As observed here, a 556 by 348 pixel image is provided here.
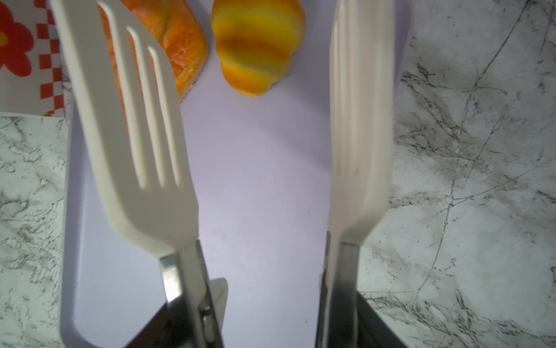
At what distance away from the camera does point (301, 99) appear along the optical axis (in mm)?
175

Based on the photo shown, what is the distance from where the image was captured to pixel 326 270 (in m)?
0.066

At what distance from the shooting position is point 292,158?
18.3 centimetres

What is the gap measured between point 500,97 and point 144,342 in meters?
0.277

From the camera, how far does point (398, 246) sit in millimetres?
199

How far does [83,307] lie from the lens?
209mm

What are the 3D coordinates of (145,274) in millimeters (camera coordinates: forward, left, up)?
(202, 134, -94)

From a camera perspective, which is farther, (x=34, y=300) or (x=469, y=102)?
(x=34, y=300)

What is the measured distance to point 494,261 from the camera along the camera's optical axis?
0.201 meters

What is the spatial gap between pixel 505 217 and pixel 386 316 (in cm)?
13.6

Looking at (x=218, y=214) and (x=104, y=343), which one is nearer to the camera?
(x=218, y=214)

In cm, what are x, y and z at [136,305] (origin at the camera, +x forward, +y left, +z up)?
(20.8, 14.7, -12.7)

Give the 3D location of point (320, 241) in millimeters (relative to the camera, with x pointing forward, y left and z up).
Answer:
(195, -39, -59)

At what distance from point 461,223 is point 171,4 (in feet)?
0.963

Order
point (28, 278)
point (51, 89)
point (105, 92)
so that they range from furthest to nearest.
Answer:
point (28, 278) → point (51, 89) → point (105, 92)

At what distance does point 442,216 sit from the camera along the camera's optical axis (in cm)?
19.5

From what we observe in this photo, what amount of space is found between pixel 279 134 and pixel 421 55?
134mm

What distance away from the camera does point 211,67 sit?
0.171 meters

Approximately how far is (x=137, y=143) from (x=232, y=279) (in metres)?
0.175

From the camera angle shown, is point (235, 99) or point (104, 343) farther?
point (104, 343)

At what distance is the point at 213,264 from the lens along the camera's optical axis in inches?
7.85

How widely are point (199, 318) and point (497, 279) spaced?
271 mm

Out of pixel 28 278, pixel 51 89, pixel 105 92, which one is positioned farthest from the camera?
pixel 28 278
